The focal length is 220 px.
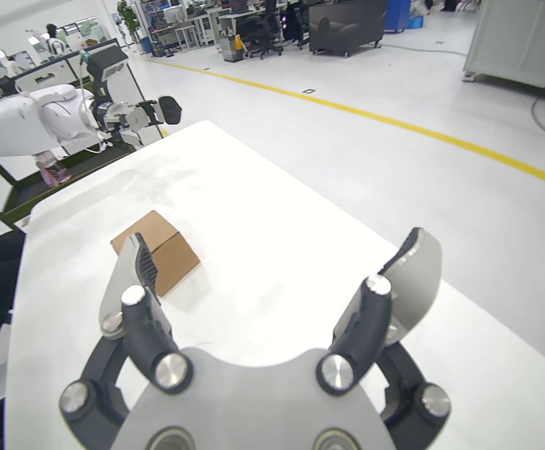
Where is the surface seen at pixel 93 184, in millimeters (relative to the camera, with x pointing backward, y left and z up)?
(-572, 491, 112)

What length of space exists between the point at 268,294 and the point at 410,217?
107.6 centimetres

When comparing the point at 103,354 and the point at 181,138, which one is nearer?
the point at 103,354

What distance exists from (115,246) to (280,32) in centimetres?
358.1

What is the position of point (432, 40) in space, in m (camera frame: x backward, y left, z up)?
(-3.072, -2.521, 2.883)

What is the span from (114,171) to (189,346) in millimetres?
554

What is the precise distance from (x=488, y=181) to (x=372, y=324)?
5.503 ft

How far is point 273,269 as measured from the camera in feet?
1.111

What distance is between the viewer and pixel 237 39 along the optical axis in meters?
2.486

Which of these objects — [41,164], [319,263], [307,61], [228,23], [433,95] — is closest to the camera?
[319,263]

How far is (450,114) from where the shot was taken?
5.598ft

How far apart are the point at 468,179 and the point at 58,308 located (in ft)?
5.901

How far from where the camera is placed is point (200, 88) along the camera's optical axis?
2.351m

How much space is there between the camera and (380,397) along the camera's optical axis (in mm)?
219

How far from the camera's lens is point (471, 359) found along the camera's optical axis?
0.728ft

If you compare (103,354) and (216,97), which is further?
(216,97)

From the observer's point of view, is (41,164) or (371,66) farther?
(371,66)

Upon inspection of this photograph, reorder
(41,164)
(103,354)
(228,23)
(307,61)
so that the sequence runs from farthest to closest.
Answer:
(307,61) → (228,23) → (41,164) → (103,354)

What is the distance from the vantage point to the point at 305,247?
353mm

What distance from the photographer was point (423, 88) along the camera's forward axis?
2.063 meters

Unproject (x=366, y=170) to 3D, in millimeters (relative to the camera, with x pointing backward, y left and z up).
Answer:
(-1389, -605, 356)

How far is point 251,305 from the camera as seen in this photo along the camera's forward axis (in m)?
0.308

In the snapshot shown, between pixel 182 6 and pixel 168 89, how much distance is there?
1.338m
